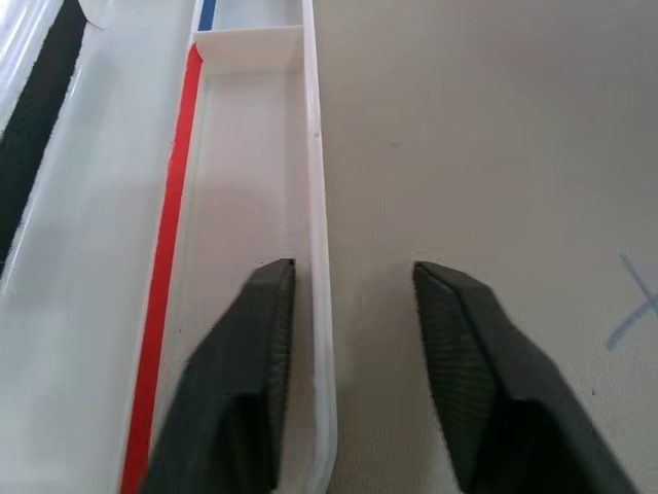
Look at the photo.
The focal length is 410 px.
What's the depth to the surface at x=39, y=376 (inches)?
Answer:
3.7 in or so.
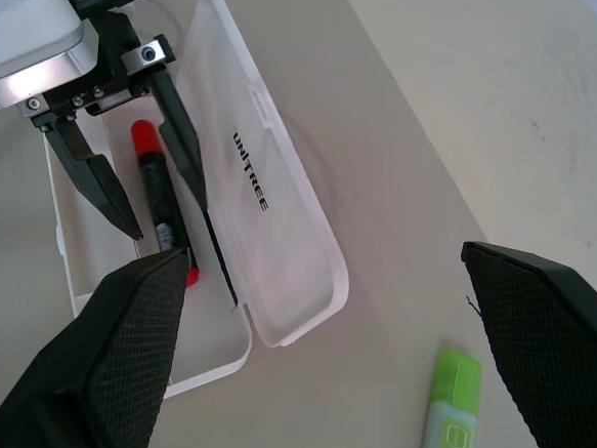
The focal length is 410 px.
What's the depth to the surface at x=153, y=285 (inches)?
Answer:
3.1 in or so.
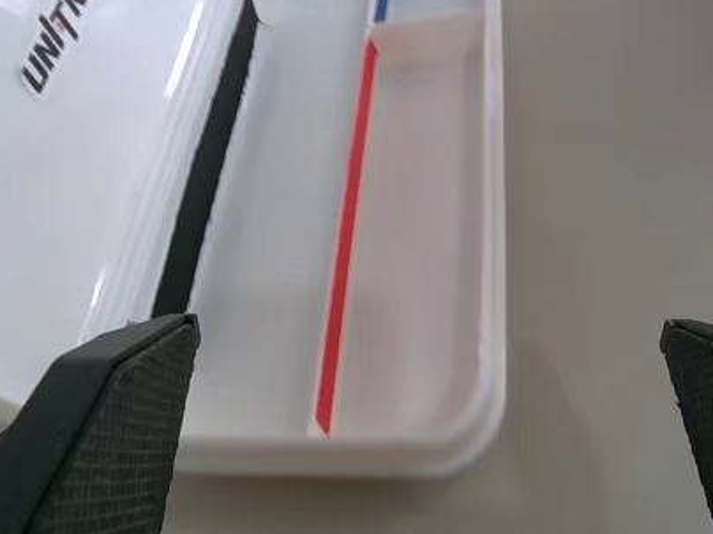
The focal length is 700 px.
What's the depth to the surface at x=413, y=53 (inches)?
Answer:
9.3 in or so.
